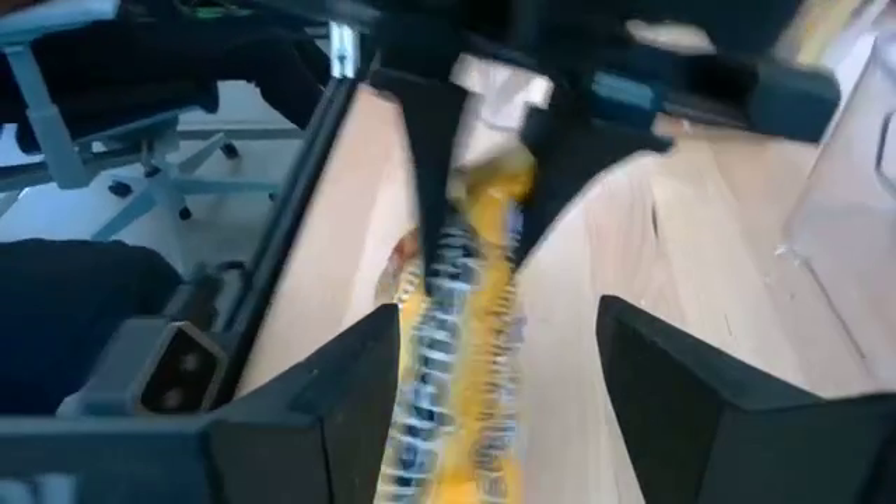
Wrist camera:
> how much distance between gripper fingers and the packet at (469, 322)
[metres]
0.023
